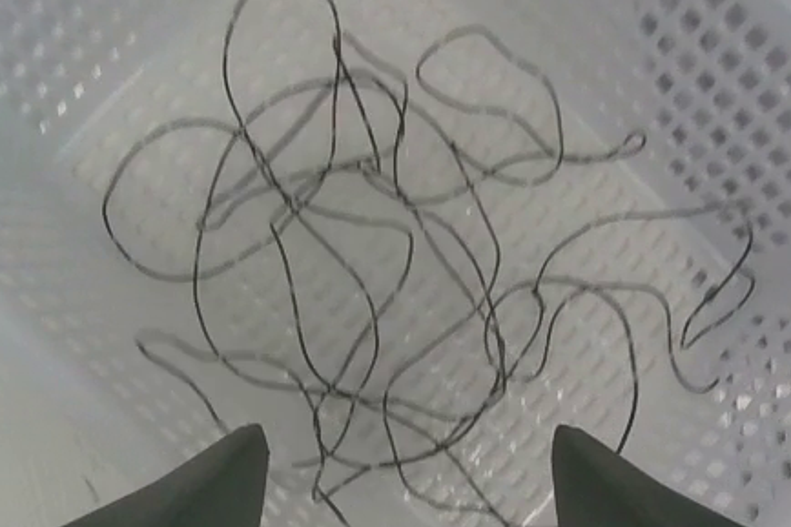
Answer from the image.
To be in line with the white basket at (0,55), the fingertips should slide 6 in left.
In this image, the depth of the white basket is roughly 10 in.
